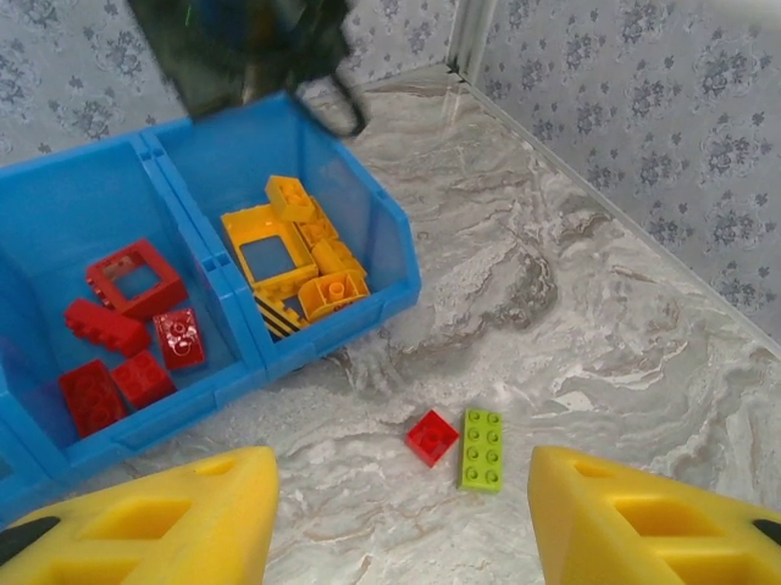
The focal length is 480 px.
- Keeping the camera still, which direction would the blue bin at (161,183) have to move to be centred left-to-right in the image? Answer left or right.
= right
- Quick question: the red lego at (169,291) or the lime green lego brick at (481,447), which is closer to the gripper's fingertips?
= lime green lego brick
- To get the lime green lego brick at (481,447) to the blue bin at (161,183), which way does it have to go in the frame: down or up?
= up
